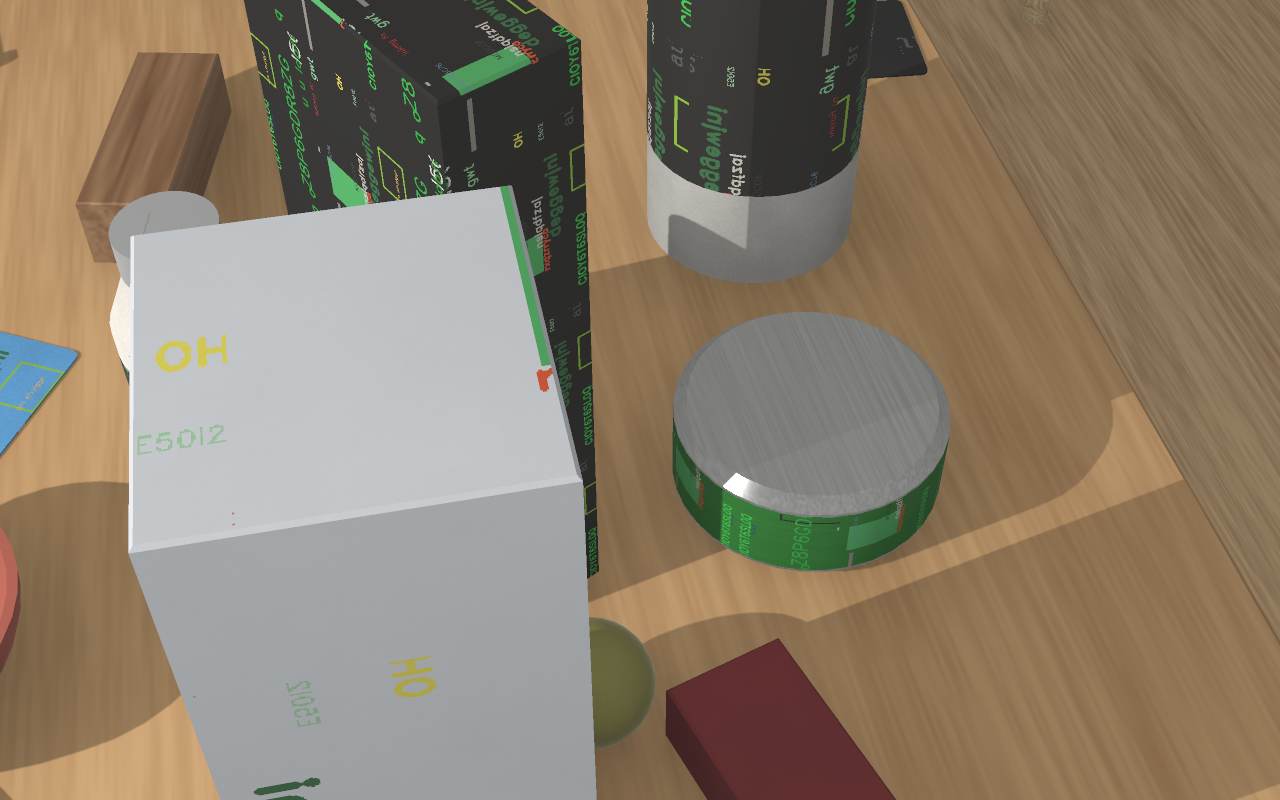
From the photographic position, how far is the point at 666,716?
454 millimetres

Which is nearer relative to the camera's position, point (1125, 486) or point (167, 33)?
point (1125, 486)

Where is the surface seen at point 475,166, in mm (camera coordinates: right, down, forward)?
(-36, -51, 362)

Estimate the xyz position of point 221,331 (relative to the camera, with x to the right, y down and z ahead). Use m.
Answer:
(-0.071, -0.012, 0.277)

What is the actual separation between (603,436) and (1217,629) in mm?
198

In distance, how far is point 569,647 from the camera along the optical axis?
287 millimetres

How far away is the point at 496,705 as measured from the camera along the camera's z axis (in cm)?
29.5

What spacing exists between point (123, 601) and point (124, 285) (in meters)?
0.099

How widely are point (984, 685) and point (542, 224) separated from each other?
193 mm

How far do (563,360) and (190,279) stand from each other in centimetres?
15.1

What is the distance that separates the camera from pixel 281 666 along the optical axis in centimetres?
27.4

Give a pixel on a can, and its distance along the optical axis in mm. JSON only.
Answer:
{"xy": [809, 440], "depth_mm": 491}

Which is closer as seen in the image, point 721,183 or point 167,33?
point 721,183

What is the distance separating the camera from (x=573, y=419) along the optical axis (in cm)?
44.4

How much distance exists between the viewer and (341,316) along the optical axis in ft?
0.917

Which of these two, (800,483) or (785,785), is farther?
(800,483)

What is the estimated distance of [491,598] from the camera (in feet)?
0.893

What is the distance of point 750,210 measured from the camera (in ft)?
1.853
